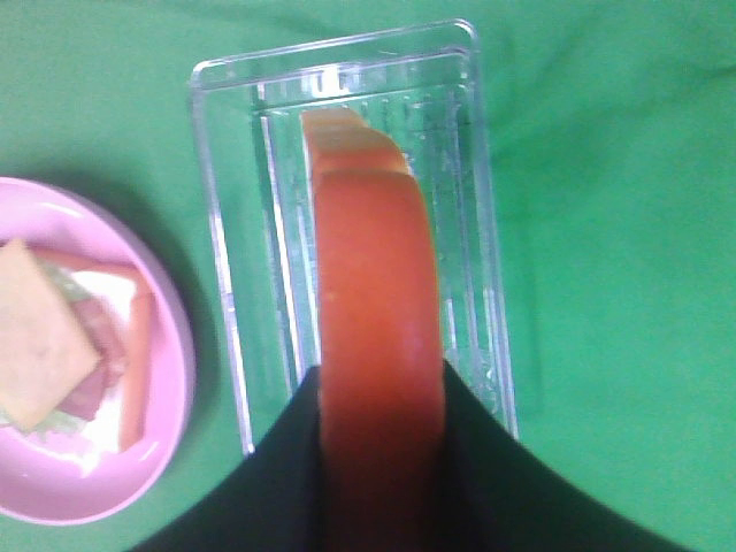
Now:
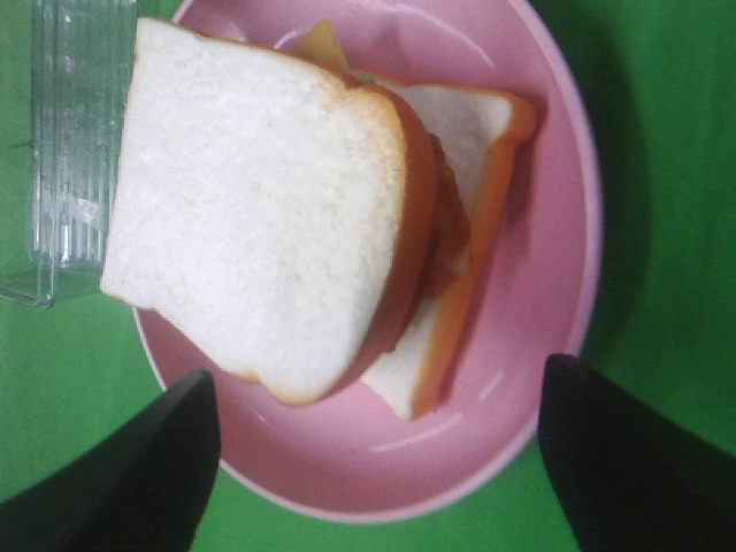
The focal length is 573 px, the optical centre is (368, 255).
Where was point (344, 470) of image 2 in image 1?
[80, 494]
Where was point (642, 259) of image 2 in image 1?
[217, 346]
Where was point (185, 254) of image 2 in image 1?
out of view
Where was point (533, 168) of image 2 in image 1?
[158, 307]
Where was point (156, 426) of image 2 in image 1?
on the gripper
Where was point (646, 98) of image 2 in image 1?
[206, 270]
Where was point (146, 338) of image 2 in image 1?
out of view
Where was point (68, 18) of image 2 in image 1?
out of view
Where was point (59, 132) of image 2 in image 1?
out of view
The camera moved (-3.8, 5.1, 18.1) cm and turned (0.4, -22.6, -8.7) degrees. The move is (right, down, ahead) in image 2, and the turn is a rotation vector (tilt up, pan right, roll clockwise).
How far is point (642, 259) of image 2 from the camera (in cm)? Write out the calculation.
Same point in image 1: (217, 346)
Lens distortion: small
Corrected for the turn = (217, 346) rotated by (-0.4, 22.6, 8.7) degrees = (434, 341)
Disparity in x = 434 - 642 = -208 px
Pixels from centre = 434 - 368 = 66 px
Depth = (focal length * move right - pixels from centre * move ahead) / disparity = (573 * (-3.8) - 66 * 18.1) / (-208) = (-2177.4 - 1194.6) / (-208) = -3372 / (-208) = 16.2 cm
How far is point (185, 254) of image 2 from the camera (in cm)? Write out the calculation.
Same point in image 1: out of view, so can't triangulate
Depth ~ 20.0 cm
